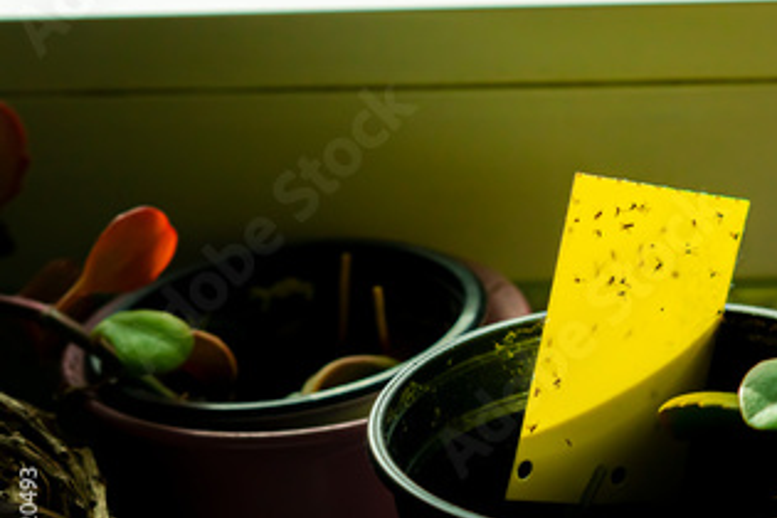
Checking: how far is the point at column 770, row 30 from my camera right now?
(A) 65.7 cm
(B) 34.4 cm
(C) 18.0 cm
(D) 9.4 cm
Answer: A
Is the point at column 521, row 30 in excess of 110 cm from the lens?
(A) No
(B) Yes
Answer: A
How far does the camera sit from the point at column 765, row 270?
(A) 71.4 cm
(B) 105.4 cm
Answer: A
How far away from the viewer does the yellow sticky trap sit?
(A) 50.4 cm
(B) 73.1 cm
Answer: A
